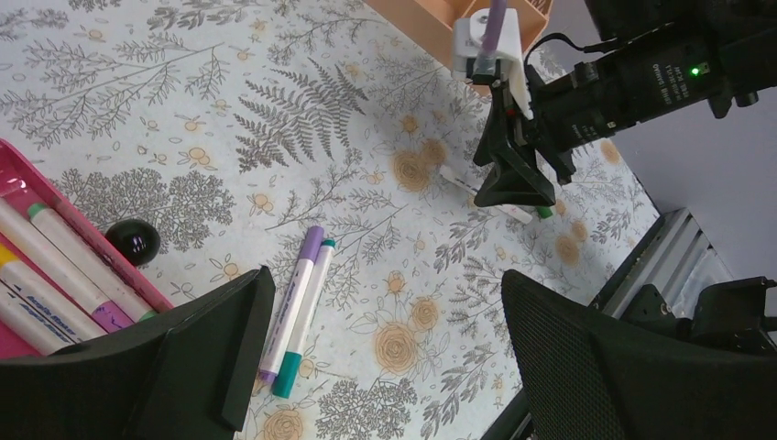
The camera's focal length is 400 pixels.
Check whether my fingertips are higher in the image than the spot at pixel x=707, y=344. Yes.
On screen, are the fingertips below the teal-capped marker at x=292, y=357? No.
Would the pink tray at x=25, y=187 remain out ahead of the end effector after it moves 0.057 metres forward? Yes
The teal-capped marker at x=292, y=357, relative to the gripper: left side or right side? The teal-capped marker at x=292, y=357? left.
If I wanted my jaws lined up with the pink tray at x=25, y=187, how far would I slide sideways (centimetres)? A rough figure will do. Probably 22 centimetres to the left.
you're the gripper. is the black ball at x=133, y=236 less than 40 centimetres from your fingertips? Yes
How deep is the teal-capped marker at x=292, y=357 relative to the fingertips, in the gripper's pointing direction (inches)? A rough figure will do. Still 1 inch.
